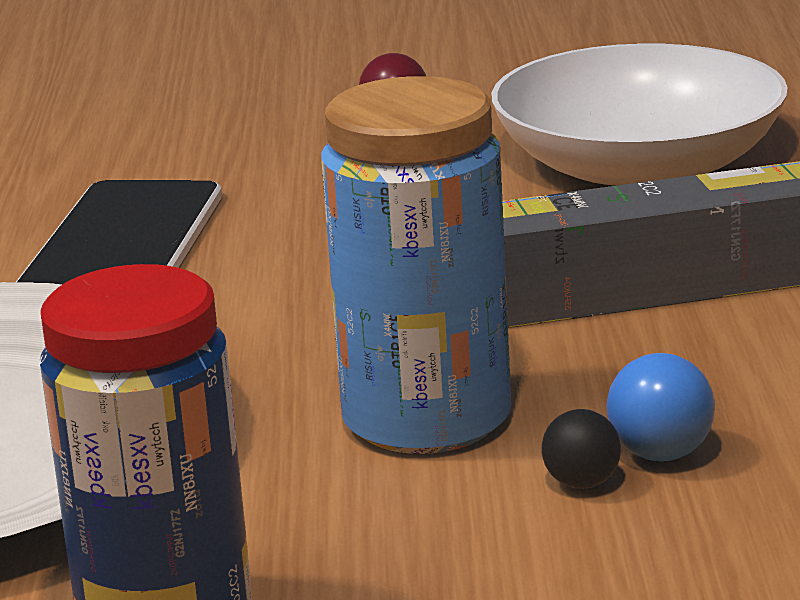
Tell me the distance from the viewpoint to the jar near <417, 263>. Answer: approx. 0.848 metres
What's the length of the vector from the surface at <515, 18> to the jar near <417, 263>? Answer: approx. 0.595 metres
Between the surface at <683, 210> and the ball near <581, 448>, which is further from where the shot was taken? Answer: the surface at <683, 210>
The surface at <574, 96> and the surface at <21, 400>: which one is nearer to the camera? Answer: the surface at <21, 400>
Where along the depth axis is the surface at <515, 18>, counting from the camera? Answer: approx. 1.415 metres
Give an estimate of the distance between the ball near <581, 448> and the surface at <574, 96>. Answer: approx. 0.412 metres
Report the depth value at the surface at <511, 204>. Answer: approx. 1.004 metres
